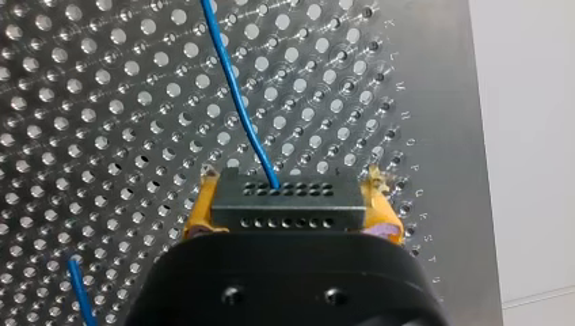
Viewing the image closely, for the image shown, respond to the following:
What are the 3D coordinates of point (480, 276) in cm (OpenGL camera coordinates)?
(15.6, -8.7, -32.7)

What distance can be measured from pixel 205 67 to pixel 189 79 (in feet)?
0.045

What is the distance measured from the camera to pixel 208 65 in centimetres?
26.1

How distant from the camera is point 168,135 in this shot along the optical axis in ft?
0.913

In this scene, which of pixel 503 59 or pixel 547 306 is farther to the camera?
pixel 547 306

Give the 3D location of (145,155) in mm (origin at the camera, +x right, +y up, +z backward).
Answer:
(-98, 9, -284)

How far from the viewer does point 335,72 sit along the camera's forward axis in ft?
0.867

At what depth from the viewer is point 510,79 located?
0.940m

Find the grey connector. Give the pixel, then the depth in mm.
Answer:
[288,203], 117 mm

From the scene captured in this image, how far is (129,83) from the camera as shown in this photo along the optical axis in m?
0.265

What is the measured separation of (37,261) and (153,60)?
0.187 metres

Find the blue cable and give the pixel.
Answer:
[238, 102]

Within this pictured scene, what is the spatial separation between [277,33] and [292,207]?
0.169 metres

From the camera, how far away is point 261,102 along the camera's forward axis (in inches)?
10.66

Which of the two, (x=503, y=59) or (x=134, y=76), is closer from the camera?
(x=134, y=76)

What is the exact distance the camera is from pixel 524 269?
1136 mm

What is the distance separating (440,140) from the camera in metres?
0.283

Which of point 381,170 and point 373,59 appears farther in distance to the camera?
point 381,170

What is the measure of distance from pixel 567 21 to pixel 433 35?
86.8 cm
